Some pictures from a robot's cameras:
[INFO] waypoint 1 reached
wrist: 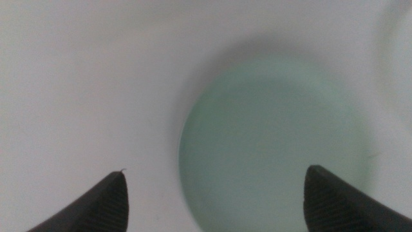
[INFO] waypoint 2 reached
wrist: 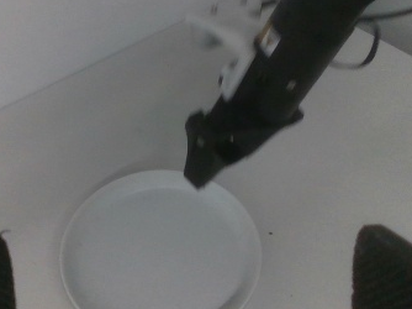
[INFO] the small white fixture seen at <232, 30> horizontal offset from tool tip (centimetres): right: 5.0
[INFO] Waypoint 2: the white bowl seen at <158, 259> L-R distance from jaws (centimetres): left: 0.9
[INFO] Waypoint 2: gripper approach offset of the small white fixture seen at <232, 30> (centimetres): 33.2
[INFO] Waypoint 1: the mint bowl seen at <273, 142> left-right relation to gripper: right
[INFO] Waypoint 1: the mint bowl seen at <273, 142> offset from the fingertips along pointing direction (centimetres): 15.6
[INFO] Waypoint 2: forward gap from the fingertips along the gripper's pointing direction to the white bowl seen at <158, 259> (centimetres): 35.7
